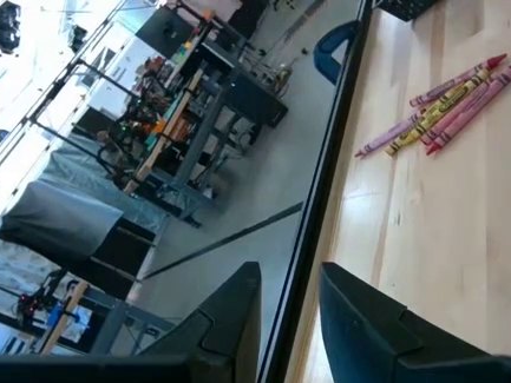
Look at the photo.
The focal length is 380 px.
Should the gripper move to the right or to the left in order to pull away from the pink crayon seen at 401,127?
left
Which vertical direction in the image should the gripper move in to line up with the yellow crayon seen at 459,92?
up
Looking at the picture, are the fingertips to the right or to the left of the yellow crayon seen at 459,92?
left
